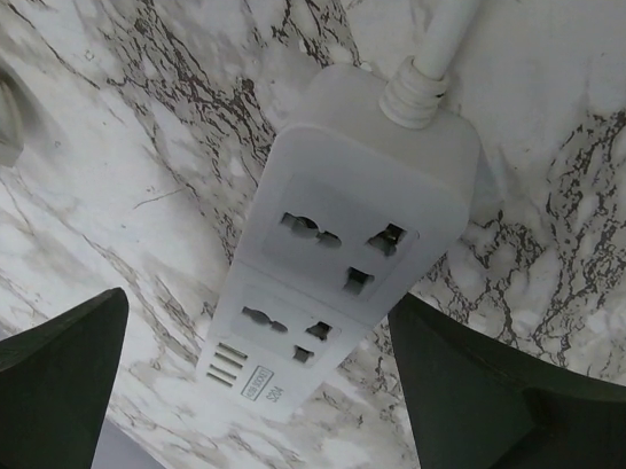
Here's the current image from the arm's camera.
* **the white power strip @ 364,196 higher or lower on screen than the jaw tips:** higher
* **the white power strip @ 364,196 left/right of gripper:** right
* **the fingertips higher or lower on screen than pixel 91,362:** higher
